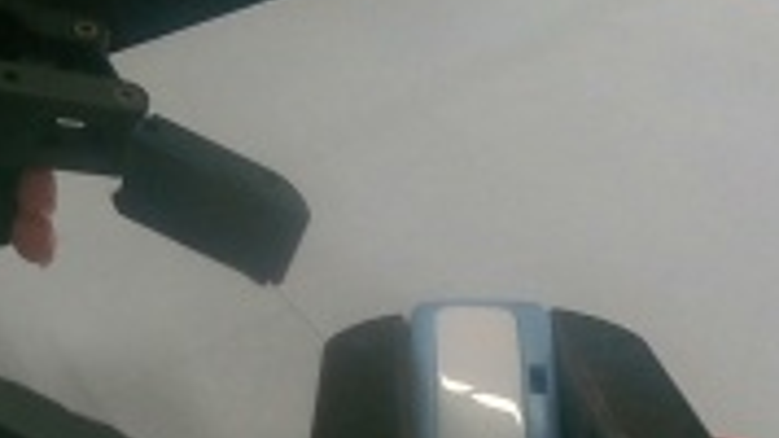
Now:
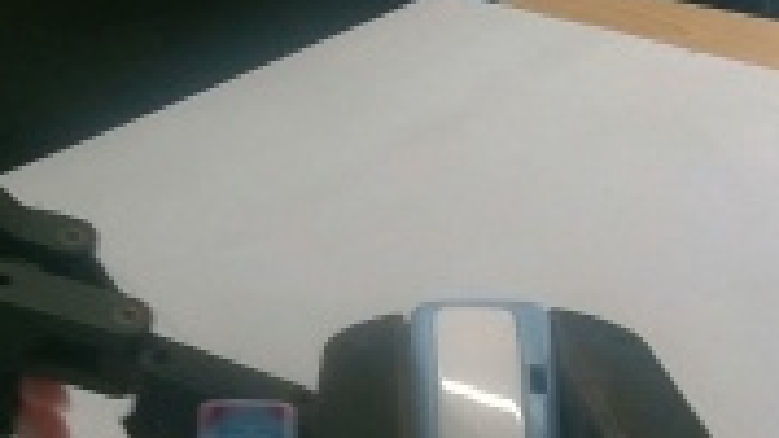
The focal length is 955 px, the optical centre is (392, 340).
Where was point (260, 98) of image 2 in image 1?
[331, 10]
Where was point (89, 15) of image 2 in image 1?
out of view
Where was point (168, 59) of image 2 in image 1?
out of view
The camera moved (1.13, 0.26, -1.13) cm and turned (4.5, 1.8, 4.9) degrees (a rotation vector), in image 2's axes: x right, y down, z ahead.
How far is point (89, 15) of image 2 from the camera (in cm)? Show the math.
Match in image 1: out of view, so can't triangulate
Depth by eye ≈ 109.9 cm
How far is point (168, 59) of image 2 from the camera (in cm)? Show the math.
Match in image 1: out of view, so can't triangulate
Depth by eye ≈ 116.6 cm
